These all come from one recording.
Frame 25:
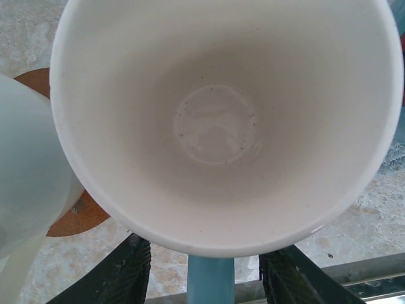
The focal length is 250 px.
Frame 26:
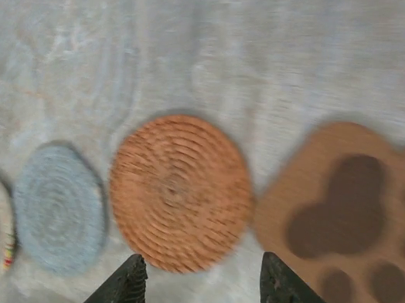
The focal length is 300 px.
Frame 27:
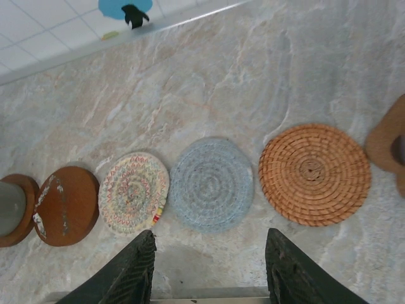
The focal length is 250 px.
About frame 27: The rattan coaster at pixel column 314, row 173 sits 253 mm from the camera.
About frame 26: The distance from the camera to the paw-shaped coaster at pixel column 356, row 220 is 161 mm.
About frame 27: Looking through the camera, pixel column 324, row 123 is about 268 mm away.
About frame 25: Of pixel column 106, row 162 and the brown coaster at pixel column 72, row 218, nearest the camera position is pixel column 106, row 162.
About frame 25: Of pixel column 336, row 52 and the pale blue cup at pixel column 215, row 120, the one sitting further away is the pale blue cup at pixel column 215, row 120.
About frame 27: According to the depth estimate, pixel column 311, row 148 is 261 mm from the camera.
